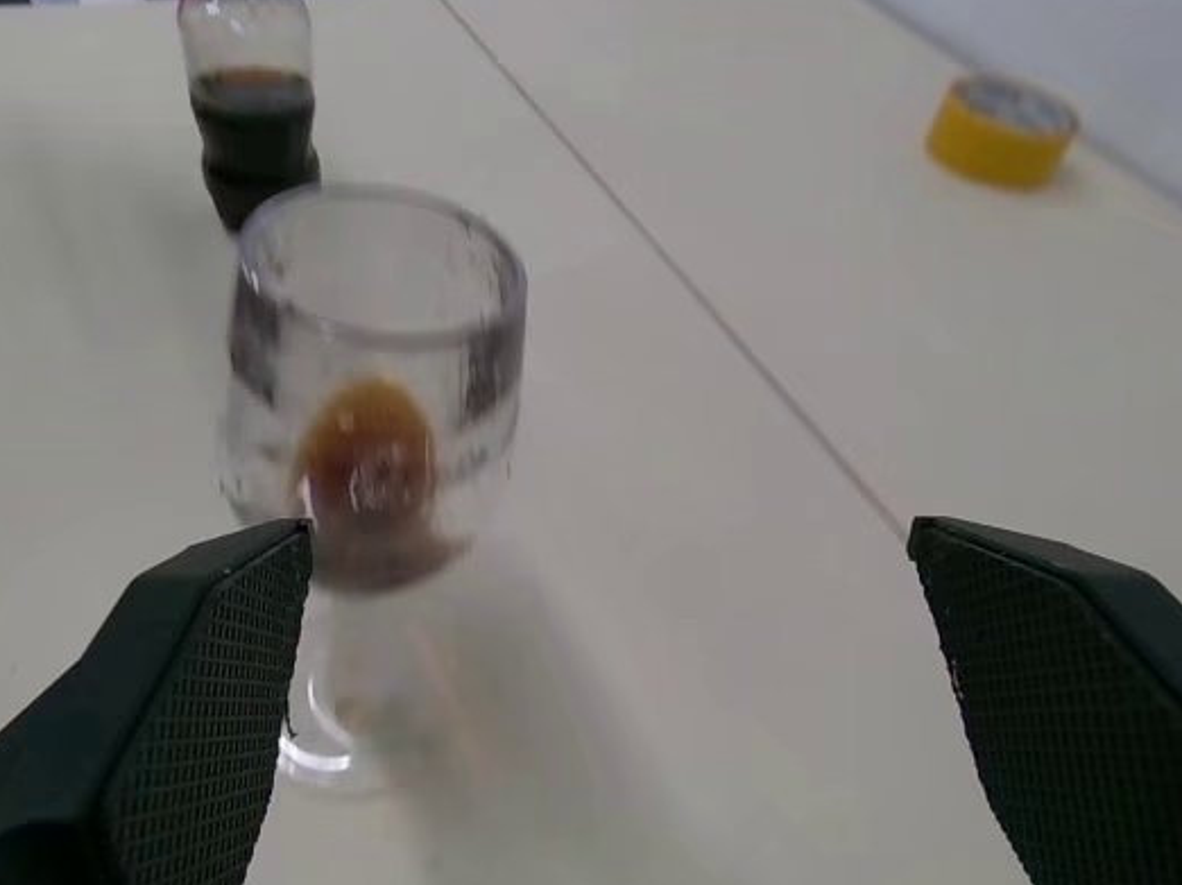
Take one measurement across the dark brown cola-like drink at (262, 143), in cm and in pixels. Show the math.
Physical size ≈ 4.9 cm
Opposite edges: (205, 153), (309, 135)
Size in pixels = √((309 − 205)² + (153 − 135)²) = 106 px
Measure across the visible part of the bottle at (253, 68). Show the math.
Physical size ≈ 5.3 cm
Opposite edges: (190, 79), (308, 59)
Size in pixels = √((308 − 190)² + (79 − 59)²) = 120 px
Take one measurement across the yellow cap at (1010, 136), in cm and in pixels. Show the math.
Physical size ≈ 7.9 cm
Opposite edges: (943, 105), (1060, 159)
Size in pixels = √((1060 − 943)² + (159 − 105)²) = 129 px
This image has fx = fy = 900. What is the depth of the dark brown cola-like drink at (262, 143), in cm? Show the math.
Depth = focal length × physical size / size in pixels = 900 × 4.9 / 106 = 41.6 cm
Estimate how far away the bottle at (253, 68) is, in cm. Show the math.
Depth = focal length × physical size / size in pixels = 900 × 5.3 / 120 = 39.8 cm
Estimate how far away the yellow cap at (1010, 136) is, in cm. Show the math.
Depth = focal length × physical size / size in pixels = 900 × 7.9 / 129 = 55.1 cm
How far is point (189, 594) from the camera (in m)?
0.073
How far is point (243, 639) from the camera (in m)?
0.080
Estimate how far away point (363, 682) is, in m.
0.294
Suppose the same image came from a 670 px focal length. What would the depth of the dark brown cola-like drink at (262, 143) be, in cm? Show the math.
Depth = focal length × physical size / size in pixels = 670 × 4.9 / 106 = 31.0 cm
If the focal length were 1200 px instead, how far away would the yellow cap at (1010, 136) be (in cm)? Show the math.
Depth = focal length × physical size / size in pixels = 1200 × 7.9 / 129 = 73.5 cm
